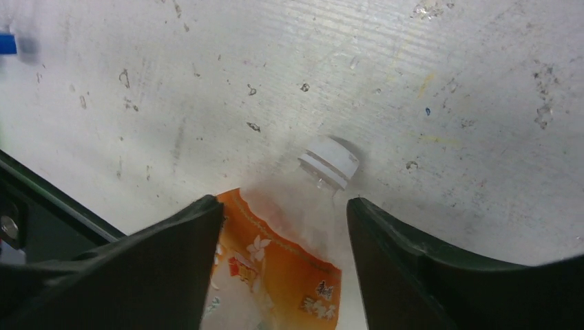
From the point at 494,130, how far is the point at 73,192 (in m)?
0.365

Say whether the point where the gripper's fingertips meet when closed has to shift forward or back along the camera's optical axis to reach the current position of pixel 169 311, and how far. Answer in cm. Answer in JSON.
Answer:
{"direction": "back", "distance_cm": 6.4}

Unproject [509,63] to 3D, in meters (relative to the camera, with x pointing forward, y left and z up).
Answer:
(0.141, -0.105, 0.048)

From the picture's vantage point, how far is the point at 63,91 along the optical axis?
0.272m

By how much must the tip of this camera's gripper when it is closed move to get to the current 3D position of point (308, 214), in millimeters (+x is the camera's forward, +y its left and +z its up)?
(55, -16, -16)

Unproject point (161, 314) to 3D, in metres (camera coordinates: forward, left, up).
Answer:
(0.081, 0.035, -0.041)

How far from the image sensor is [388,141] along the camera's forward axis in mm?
172

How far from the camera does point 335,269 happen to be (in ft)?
0.666

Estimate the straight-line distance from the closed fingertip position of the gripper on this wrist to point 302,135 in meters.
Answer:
0.057

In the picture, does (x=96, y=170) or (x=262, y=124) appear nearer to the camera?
(x=262, y=124)

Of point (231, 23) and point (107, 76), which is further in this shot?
point (107, 76)

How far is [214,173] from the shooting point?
0.227 meters

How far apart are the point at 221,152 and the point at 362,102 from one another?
0.107 metres

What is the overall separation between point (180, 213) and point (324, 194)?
0.102m

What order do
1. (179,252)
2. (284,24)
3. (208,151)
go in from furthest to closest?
(208,151) → (284,24) → (179,252)

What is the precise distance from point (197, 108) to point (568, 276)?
0.216 metres

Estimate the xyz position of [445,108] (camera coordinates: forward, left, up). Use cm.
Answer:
(15.6, -8.2, 3.0)

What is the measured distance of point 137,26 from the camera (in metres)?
0.221

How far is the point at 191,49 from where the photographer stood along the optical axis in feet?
0.683

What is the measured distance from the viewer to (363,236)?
11.8 centimetres

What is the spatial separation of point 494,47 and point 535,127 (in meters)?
0.043

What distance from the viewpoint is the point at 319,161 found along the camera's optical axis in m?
0.171

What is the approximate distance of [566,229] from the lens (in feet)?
0.487

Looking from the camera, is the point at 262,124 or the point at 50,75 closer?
the point at 262,124

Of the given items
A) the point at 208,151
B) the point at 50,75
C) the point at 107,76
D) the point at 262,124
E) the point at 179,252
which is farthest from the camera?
the point at 50,75

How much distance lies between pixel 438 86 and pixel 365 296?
0.111 meters

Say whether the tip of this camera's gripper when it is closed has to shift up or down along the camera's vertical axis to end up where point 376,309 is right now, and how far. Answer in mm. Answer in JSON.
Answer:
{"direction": "down", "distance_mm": 32}
